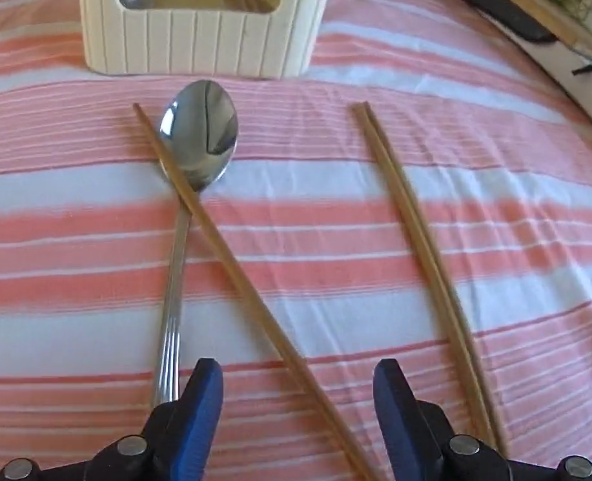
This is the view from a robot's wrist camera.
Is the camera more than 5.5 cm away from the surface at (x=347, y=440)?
yes
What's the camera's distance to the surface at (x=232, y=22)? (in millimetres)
215 mm
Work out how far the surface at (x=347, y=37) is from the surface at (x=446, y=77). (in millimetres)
94 mm
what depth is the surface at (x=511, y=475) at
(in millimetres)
62 mm
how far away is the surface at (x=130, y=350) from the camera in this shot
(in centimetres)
13.3 cm
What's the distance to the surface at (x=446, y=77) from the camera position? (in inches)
12.4 in
